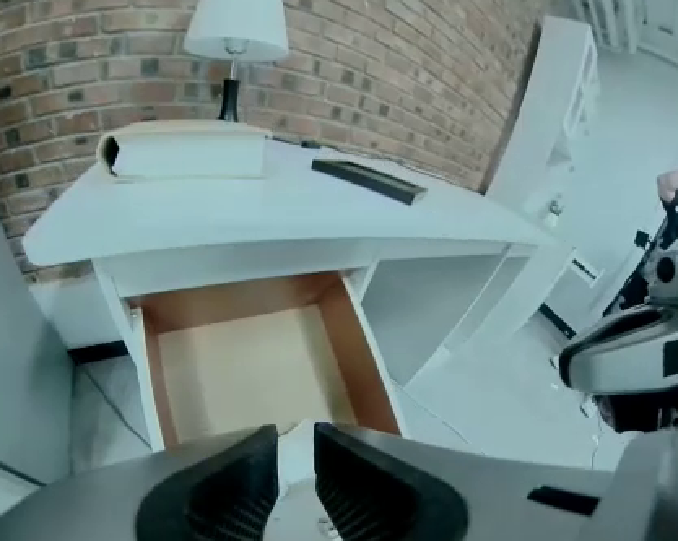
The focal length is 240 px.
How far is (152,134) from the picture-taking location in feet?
0.554

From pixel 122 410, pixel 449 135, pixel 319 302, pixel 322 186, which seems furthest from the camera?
pixel 449 135

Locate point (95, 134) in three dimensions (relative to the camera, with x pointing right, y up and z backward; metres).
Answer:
(-0.558, 0.365, -0.388)

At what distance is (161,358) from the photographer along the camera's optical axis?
0.890ft

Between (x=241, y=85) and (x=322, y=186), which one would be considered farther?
(x=241, y=85)

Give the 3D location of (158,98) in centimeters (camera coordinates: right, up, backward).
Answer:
(-41.0, 44.5, -44.8)

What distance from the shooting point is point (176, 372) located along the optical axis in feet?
0.894

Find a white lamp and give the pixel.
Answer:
(236, 17)

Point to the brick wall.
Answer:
(417, 13)

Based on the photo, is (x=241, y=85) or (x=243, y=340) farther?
(x=241, y=85)

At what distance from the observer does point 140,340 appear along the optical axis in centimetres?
19.6

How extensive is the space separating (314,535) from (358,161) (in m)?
0.791

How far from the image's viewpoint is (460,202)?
21.56 inches

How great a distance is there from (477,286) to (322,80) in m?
0.765

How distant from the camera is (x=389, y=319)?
102.7 centimetres

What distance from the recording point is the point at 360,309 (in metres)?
0.359

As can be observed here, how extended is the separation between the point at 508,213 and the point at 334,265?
2.700 feet

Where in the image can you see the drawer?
(252,371)

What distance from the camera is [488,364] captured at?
4.153ft

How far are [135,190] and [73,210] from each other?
0.053 meters
